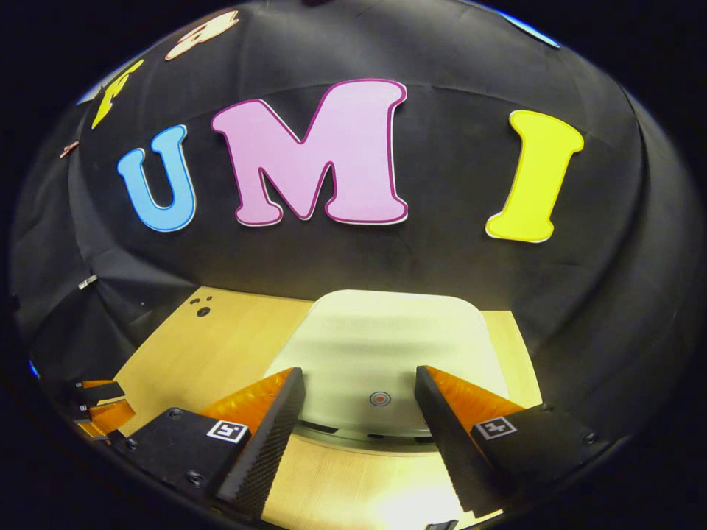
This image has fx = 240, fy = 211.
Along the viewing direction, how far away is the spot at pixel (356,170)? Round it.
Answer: 14 inches
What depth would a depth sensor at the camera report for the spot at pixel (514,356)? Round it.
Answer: 16 inches
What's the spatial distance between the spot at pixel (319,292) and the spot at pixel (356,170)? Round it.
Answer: 15 inches
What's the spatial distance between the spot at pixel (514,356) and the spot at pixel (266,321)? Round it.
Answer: 25 inches
